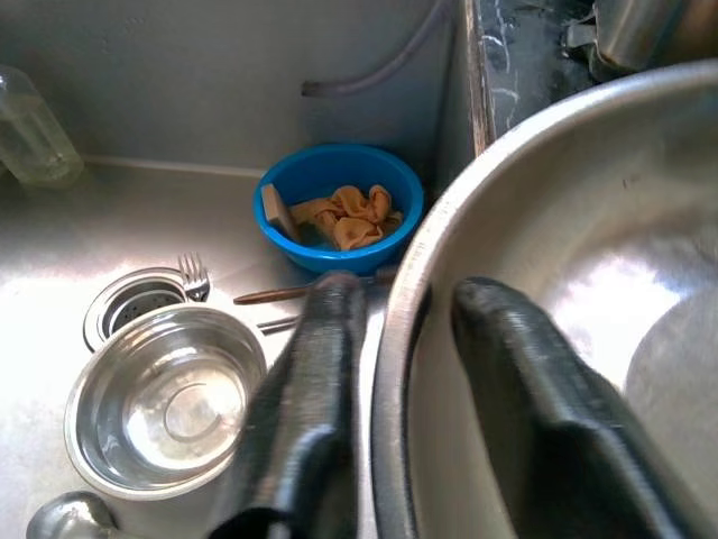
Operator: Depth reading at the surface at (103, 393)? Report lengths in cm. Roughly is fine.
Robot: 34
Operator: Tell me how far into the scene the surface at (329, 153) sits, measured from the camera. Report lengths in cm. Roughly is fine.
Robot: 49
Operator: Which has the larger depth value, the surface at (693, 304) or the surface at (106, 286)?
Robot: surface at (106, 286)
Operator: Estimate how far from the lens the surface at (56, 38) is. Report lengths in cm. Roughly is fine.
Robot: 45
